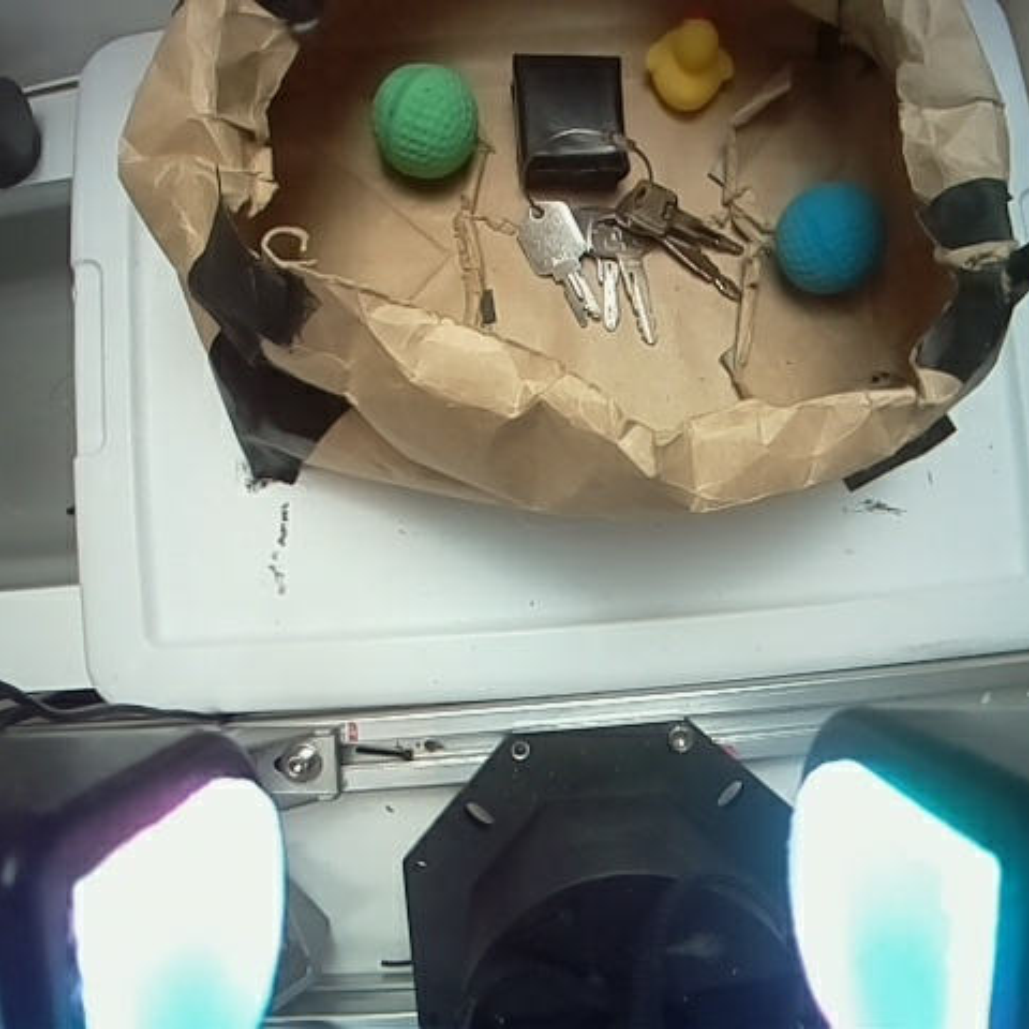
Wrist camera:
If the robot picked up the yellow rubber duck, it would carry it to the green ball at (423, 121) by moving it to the left in the frame.
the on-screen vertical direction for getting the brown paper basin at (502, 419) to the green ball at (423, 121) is up
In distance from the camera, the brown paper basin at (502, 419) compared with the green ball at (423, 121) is closer.
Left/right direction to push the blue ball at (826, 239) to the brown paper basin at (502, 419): left.
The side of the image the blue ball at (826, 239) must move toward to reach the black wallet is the left.
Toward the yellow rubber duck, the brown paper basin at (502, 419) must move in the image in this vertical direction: up.
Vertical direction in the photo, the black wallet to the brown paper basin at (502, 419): down.
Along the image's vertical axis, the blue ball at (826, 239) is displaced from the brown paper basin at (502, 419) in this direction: up.
